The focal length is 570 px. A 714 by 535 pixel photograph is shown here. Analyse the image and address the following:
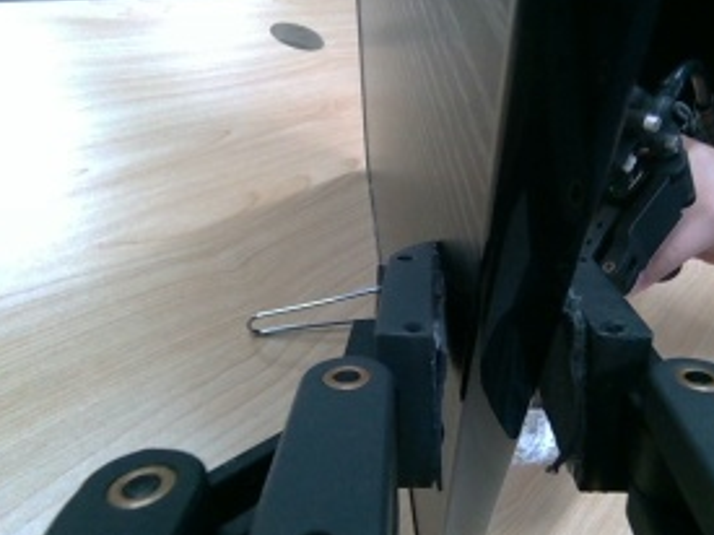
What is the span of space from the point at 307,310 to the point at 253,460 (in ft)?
0.799

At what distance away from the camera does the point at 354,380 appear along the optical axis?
0.076 meters

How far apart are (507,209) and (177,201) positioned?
0.307 meters

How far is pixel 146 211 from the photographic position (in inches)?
13.26

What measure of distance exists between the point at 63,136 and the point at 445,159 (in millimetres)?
329

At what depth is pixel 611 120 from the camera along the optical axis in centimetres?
6.0

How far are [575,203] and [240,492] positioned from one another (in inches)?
2.13

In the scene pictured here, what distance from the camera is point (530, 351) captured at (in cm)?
8.2

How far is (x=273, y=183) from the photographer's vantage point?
38.2cm

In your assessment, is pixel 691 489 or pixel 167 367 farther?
pixel 167 367

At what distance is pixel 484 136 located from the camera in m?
0.072

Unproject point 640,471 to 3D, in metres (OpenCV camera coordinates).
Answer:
(0.039, 0.028, 0.072)

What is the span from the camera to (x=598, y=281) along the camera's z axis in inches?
3.62

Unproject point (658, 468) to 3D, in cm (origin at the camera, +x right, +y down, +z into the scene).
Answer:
(3.9, 2.6, 6.7)

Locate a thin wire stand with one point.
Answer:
(302, 315)

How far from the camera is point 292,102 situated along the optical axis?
45.5 centimetres

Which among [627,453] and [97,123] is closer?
[627,453]

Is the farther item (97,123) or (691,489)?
(97,123)
